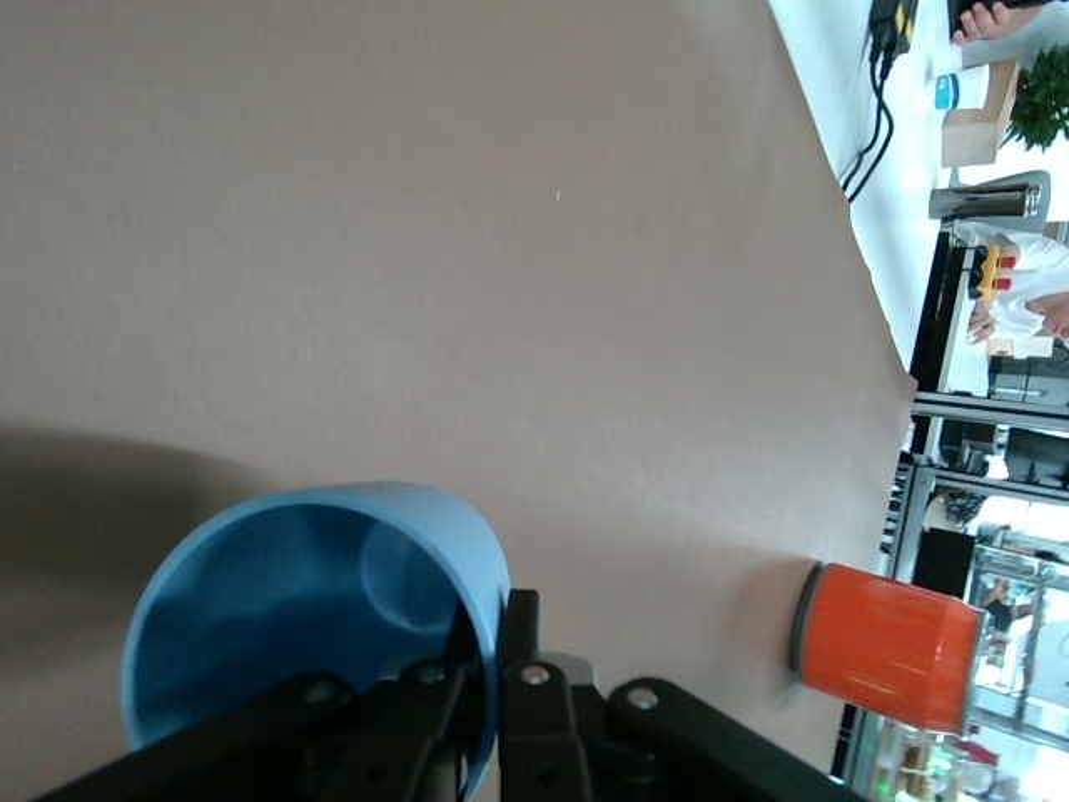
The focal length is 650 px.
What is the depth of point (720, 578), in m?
0.650
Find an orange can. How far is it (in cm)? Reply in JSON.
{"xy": [889, 647], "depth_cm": 82.8}
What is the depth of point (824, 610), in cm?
88.3
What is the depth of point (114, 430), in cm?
20.9
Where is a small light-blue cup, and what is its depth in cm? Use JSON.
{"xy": [339, 580], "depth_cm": 20.1}
